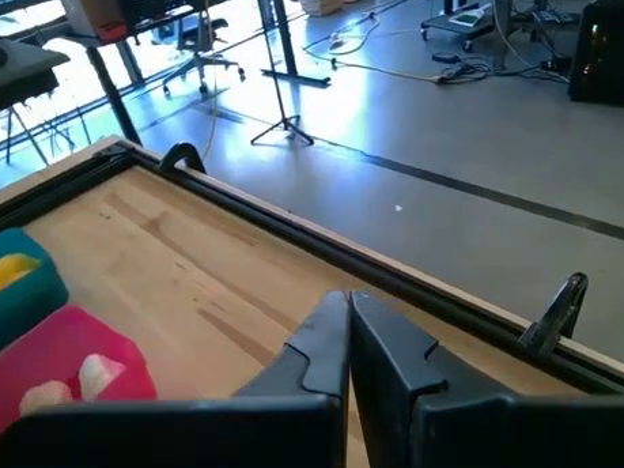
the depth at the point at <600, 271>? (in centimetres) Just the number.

151.5

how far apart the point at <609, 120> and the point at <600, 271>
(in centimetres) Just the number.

114.1

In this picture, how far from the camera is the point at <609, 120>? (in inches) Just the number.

88.0

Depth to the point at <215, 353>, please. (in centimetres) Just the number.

44.0

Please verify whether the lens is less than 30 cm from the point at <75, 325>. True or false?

false

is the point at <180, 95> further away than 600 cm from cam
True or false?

false

